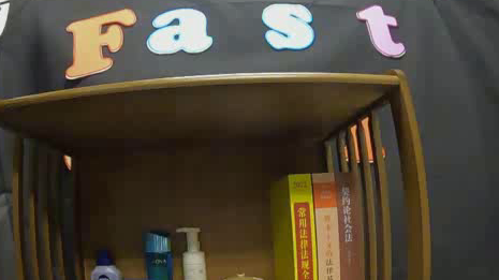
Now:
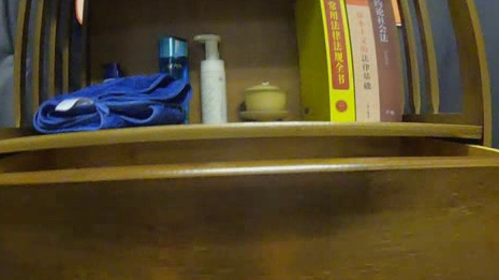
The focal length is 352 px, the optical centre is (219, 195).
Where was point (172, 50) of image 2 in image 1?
[156, 246]
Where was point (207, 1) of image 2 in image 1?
[187, 177]
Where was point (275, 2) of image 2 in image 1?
[250, 178]
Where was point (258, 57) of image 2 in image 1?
[234, 237]
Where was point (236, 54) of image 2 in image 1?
[215, 238]
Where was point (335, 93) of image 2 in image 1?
out of view
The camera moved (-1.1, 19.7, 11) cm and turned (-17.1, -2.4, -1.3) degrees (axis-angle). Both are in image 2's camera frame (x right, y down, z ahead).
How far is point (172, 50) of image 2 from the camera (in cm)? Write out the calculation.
In image 1: (156, 246)
Lens distortion: too large to triangulate
Depth by eye: about 57.5 cm
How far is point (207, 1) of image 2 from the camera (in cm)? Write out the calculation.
In image 1: (187, 177)
Lens distortion: too large to triangulate
Depth by eye: about 61.5 cm
